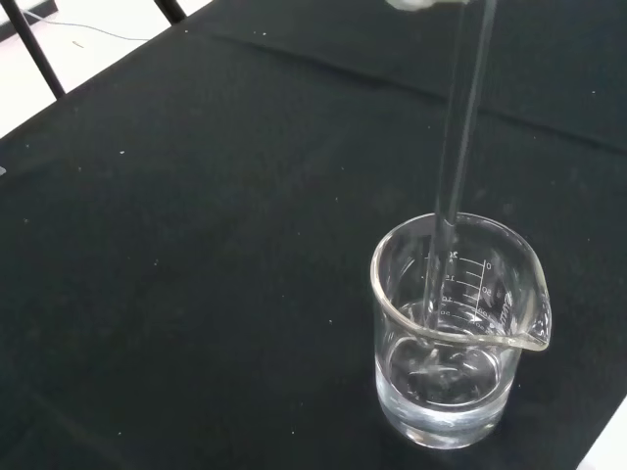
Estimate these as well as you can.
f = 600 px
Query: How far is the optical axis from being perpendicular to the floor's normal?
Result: 47°.
